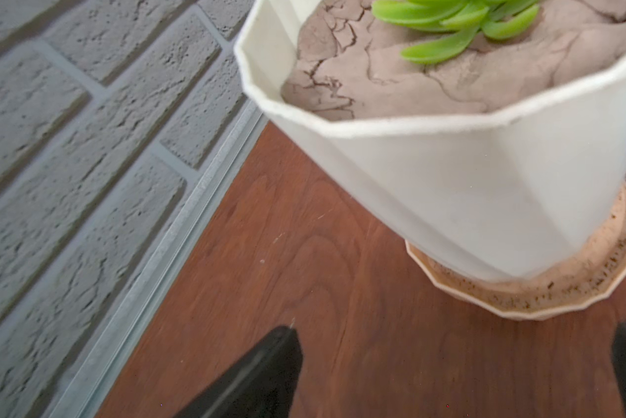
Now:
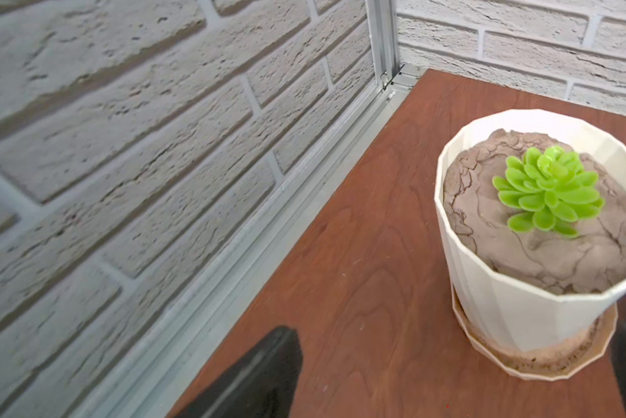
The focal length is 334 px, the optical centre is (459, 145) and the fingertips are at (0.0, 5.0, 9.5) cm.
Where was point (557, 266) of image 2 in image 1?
[513, 91]
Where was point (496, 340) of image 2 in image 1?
[474, 274]
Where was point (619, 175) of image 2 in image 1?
out of view
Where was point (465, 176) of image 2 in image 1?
[343, 31]
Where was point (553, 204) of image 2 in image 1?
out of view
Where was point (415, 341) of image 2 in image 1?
[370, 318]
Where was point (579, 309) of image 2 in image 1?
[566, 138]
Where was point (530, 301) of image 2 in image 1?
[443, 151]
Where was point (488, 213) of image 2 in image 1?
[385, 70]
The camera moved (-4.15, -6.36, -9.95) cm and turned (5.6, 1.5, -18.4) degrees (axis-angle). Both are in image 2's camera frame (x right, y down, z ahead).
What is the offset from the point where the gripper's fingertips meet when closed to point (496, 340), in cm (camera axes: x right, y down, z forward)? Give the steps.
Same point in image 1: (474, 274)
Lens distortion: small
Corrected for the turn = (474, 274) rotated by (-5.6, -1.5, 18.4) degrees = (417, 309)
Parallax in x = 417 - 496 = -79 px
Pixels from centre = 417 - 459 = -42 px
Depth = (focal length · move right - pixels from centre · move ahead) / parallax = (334 · (-4.15) - (-42) · (-9.95)) / (-79) = (-1386.1 - 417.9) / (-79) = -1804 / (-79) = 22.8 cm
Right of the camera ≈ 2.6 cm
Down from the camera ≈ 12.4 cm
Offset = (right, down, depth) - fingertips = (2.6, 12.4, 22.8) - (0.0, 5.0, 9.5) = (2.6, 7.4, 13.3) cm
Would the fingertips close on that exact spot? no
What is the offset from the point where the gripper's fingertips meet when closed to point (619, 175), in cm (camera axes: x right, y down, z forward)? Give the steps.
Same point in image 1: out of view, so can't triangulate
Depth by eye ≈ 23.1 cm
Right of the camera ≈ 11.2 cm
Down from the camera ≈ 2.0 cm
Offset = (right, down, depth) - fingertips = (11.2, 2.0, 23.1) - (0.0, 5.0, 9.5) = (11.2, -3.0, 13.6) cm
Would the fingertips close on that exact spot? no
